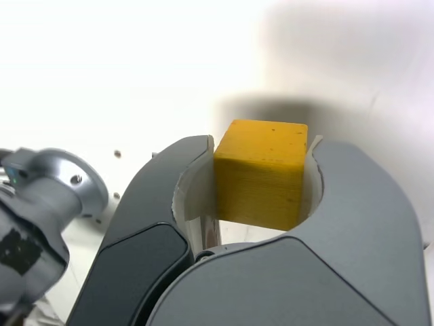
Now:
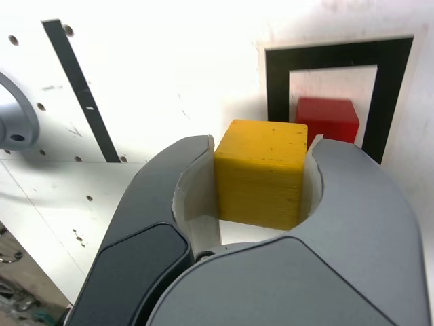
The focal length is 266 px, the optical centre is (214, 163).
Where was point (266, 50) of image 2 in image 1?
hidden
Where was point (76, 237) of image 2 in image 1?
hidden
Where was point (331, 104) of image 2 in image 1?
hidden
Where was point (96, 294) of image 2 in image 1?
on the gripper
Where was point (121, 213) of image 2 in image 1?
on the gripper
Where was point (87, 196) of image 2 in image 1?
hidden
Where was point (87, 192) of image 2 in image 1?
hidden
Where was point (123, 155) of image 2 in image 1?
hidden
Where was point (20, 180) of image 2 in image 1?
hidden
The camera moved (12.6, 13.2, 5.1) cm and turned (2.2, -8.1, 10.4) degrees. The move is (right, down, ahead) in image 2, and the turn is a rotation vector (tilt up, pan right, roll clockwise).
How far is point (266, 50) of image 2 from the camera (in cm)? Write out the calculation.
Same point in image 1: hidden, so can't triangulate
Depth ≈ 20.0 cm
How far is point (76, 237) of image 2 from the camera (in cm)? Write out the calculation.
Same point in image 1: hidden, so can't triangulate
Depth ≈ 43.6 cm
